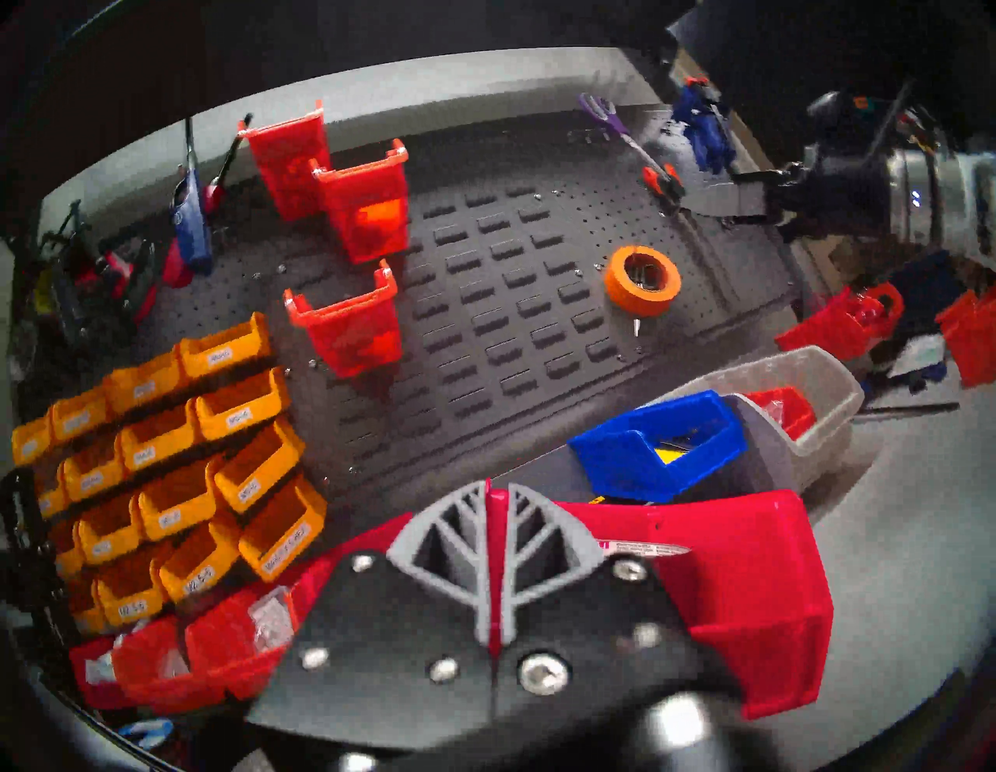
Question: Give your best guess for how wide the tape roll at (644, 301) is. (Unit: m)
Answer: 0.111m

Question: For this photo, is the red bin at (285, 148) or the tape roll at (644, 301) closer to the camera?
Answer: the red bin

